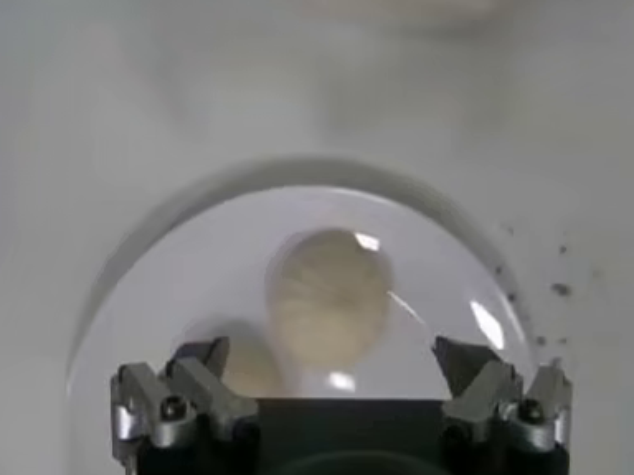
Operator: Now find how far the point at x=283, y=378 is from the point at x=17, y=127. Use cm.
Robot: 24.1 cm
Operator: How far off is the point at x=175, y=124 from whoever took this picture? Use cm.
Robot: 36.2 cm
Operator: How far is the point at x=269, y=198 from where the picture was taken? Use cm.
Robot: 34.6 cm
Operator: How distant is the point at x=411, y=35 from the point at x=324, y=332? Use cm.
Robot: 22.0 cm
